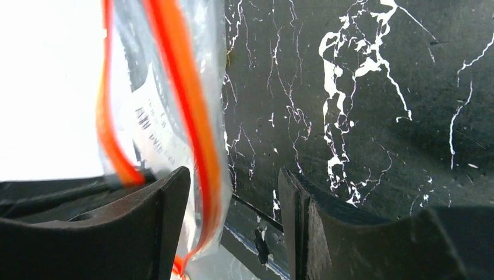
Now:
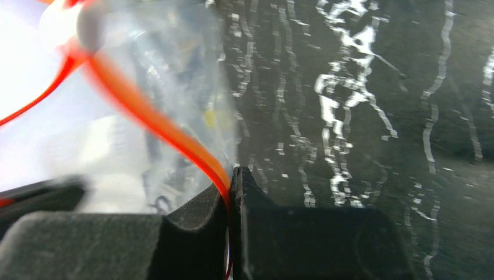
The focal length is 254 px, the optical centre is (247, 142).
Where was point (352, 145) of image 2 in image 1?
[354, 124]
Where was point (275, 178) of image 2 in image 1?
[263, 152]
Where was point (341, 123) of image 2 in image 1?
[344, 96]
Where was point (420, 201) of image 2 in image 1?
[427, 197]
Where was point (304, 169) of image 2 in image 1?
[296, 145]
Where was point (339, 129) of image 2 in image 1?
[341, 103]
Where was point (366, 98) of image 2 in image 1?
[378, 66]
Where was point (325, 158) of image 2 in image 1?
[323, 136]
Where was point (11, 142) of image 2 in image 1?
out of view
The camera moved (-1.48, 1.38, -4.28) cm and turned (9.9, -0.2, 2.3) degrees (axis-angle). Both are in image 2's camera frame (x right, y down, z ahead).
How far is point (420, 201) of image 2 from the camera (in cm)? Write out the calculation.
Same point in image 1: (427, 197)
Lens distortion: small
Corrected for the turn = (427, 197) rotated by (-9.9, 0.2, -2.3) degrees = (441, 238)
Shift in y = 238 - 201 = 37 px
Pixels from centre = 238 - 142 = 96 px
Depth = (focal length * move down - pixels from centre * move ahead) / shift = (254 * 1.38 - 96 * (-4.28)) / 37 = (350.52 - (-410.88)) / 37 = 761.4 / 37 = 20.6 cm
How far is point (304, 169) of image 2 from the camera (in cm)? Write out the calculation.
Same point in image 1: (296, 145)
Lens distortion: small
Corrected for the turn = (296, 145) rotated by (-9.9, 0.2, -2.3) degrees = (299, 187)
Shift in y = 187 - 169 = 18 px
Pixels from centre = 187 - 142 = 45 px
Depth = (focal length * move down - pixels from centre * move ahead) / shift = (254 * 1.38 - 45 * (-4.28)) / 18 = (350.52 - (-192.6)) / 18 = 543.12 / 18 = 30.2 cm
